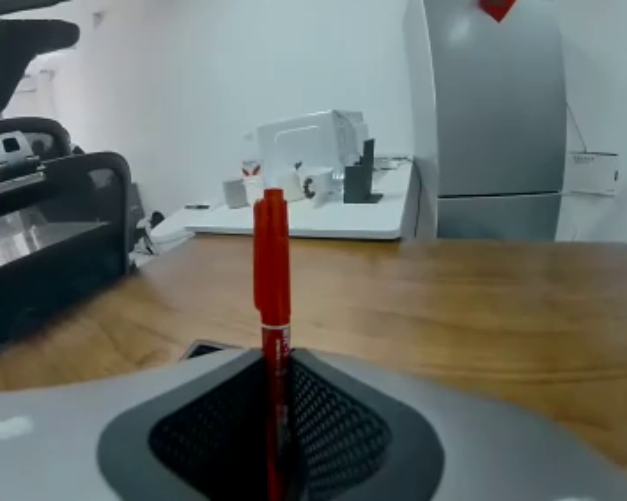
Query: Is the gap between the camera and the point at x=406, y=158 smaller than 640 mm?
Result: No.
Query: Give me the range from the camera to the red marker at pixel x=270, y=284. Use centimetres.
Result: 10.1 cm.
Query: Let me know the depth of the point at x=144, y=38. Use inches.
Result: 65.5 in.
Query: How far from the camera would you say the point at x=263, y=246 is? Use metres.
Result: 0.100 m.
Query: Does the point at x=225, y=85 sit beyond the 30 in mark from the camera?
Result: Yes.
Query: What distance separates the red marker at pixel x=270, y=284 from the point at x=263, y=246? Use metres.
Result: 0.014 m.
